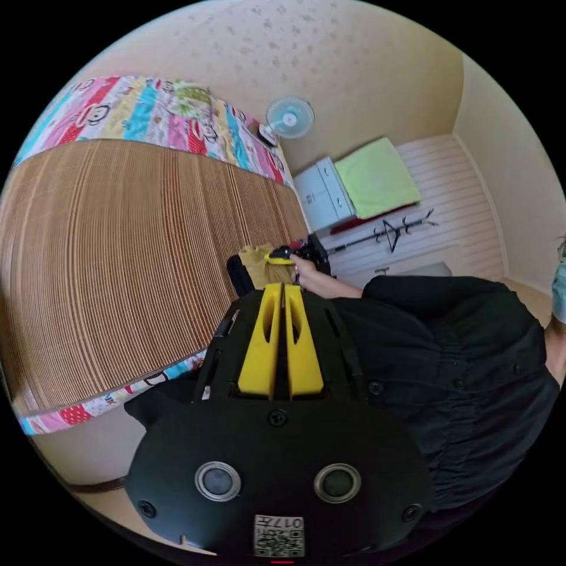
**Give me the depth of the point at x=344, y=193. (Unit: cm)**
177.6cm

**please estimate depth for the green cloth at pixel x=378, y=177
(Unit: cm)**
161.8cm

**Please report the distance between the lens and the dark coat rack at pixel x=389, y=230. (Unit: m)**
1.856m

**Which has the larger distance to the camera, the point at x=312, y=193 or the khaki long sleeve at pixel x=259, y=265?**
the point at x=312, y=193

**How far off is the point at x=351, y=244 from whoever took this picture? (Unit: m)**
2.191m

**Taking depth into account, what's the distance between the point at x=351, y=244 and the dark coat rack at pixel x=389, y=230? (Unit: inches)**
22.5in

